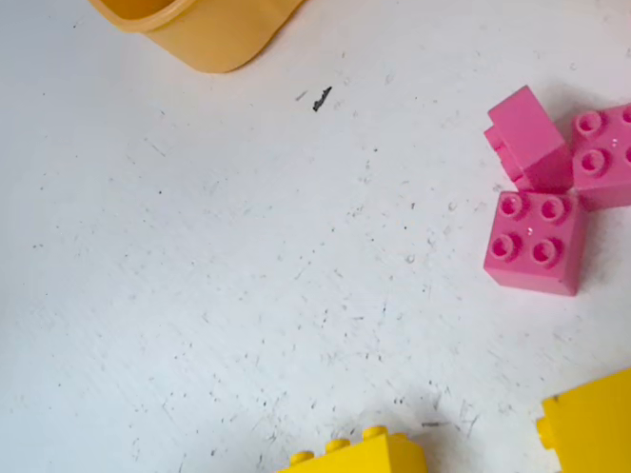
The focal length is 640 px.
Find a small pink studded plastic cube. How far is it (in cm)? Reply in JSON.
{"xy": [617, 157], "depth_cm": 24.1}
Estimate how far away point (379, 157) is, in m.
0.317
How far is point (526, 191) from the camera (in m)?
0.258
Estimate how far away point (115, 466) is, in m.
0.311
